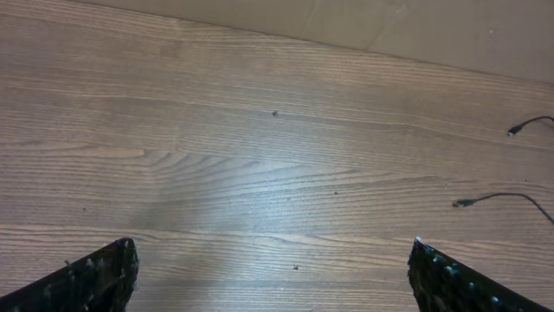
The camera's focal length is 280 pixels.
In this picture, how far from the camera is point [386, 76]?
Approx. 0.587 m.

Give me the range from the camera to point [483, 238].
Approx. 0.543 m.

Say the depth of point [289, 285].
Approx. 0.447 m.

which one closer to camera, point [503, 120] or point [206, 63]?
Point [206, 63].

